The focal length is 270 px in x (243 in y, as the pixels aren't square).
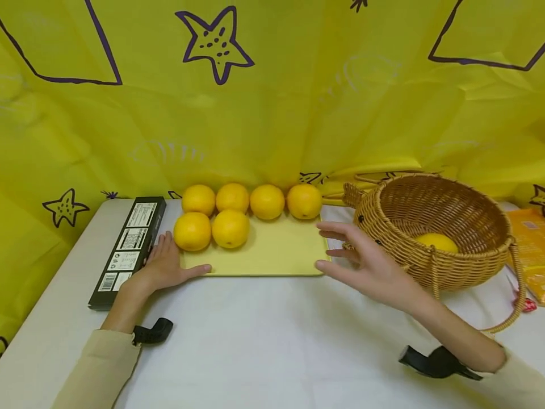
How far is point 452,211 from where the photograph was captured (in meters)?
0.563

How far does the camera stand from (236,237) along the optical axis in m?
0.519

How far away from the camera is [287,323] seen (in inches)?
17.56

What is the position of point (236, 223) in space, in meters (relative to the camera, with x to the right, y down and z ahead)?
(-0.071, 0.041, 0.518)

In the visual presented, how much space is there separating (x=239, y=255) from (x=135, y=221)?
0.241 m

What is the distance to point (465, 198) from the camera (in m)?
0.529

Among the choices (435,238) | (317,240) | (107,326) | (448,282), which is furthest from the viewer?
(317,240)

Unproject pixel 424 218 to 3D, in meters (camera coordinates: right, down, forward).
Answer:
(0.326, 0.034, 0.601)

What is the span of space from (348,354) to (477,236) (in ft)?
1.113

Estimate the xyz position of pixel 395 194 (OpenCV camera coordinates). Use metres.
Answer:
(0.262, -0.023, 0.592)

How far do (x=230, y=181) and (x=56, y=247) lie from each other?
39.0 centimetres

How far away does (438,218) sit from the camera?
1.927ft

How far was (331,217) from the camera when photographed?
61.7cm

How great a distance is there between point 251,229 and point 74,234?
16.11 inches

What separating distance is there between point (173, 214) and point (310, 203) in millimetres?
325

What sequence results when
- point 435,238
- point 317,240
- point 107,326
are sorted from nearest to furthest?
point 107,326 → point 435,238 → point 317,240

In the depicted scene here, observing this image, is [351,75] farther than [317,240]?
No

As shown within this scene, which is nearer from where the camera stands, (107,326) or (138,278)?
(107,326)

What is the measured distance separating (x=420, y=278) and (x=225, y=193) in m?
0.390

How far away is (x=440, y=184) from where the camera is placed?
53.7 centimetres

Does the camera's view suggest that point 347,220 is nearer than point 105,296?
No

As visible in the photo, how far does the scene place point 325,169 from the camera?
0.613 m

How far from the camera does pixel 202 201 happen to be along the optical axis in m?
0.565
